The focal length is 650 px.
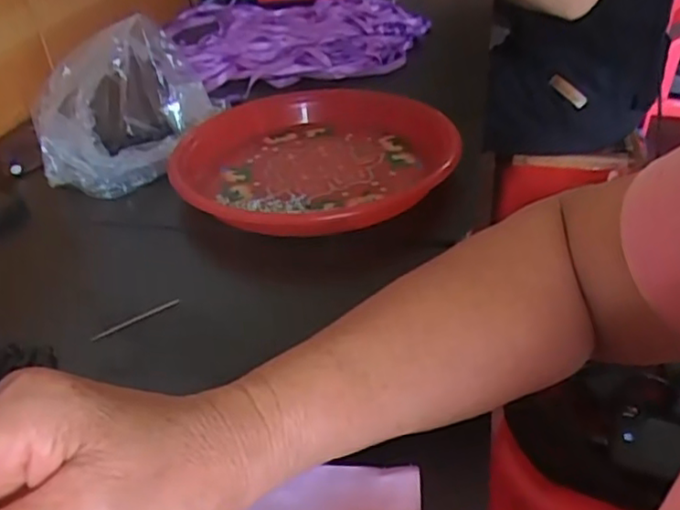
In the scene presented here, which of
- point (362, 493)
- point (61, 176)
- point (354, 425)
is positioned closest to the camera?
point (354, 425)

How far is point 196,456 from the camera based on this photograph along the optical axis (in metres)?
0.218

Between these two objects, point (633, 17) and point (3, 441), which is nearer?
point (3, 441)

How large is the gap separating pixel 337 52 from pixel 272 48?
7.6cm

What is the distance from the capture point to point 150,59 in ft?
1.851

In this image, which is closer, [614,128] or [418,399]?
[418,399]

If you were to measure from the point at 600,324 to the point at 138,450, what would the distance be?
0.781 ft

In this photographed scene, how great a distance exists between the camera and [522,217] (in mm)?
363

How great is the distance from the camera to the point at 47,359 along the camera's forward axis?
0.395 metres

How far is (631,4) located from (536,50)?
0.510 feet

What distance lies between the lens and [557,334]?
321mm

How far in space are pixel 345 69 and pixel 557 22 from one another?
0.509m

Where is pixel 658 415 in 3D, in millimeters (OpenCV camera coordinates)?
(320, 161, 650)

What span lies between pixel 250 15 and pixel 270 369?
0.703 metres

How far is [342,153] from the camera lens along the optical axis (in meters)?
0.585

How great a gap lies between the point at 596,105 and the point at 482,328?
3.013 ft

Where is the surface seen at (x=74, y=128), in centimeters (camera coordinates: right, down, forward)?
(-21.3, -10.1, 51.9)

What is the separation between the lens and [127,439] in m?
0.203

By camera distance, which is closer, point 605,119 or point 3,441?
point 3,441

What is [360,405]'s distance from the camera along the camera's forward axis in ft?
0.878

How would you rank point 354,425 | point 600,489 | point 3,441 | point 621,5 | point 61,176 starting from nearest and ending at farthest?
point 3,441 < point 354,425 < point 61,176 < point 600,489 < point 621,5

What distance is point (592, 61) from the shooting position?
3.456 ft

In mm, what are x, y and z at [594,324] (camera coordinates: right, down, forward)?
(132, 36, 337)
